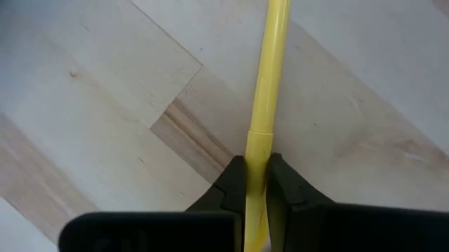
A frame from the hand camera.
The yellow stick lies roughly 0.6 inches from the fingertips.
